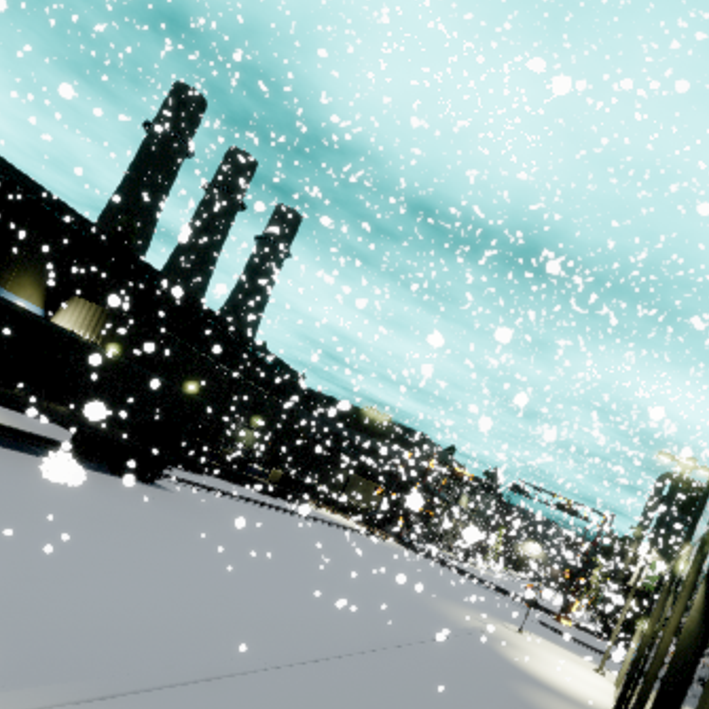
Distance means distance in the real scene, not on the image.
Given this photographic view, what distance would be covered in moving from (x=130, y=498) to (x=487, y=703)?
13039 millimetres

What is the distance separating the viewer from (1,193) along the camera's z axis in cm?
3685

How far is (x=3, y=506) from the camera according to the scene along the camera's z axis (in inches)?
532

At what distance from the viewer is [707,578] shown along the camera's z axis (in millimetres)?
11497

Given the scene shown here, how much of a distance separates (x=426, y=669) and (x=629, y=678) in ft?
28.7

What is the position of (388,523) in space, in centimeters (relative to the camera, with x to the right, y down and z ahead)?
(353, 1781, 6810)

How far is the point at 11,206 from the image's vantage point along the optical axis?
3750cm

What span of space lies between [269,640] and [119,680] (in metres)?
5.51

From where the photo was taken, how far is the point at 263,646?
1152 cm

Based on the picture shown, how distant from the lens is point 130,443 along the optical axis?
24877 millimetres

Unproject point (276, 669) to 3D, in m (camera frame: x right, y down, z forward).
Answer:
(-1.18, 4.79, 9.69)

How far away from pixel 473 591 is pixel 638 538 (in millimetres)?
22692

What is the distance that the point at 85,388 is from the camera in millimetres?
22499

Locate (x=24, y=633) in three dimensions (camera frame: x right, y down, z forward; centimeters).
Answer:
(-400, 342, 791)

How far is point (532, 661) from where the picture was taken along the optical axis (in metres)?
22.2

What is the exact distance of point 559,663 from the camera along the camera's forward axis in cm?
2482
